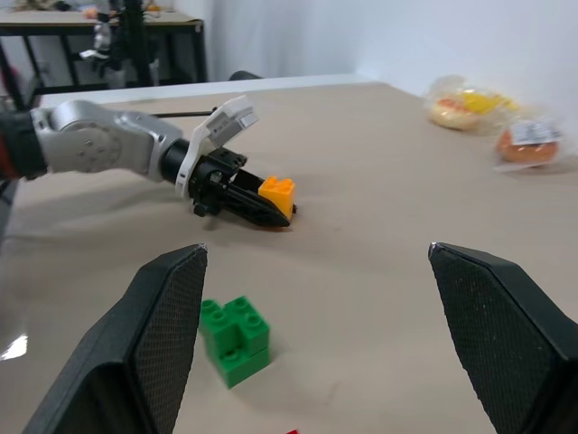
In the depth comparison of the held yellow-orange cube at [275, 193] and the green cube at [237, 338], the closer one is the green cube.
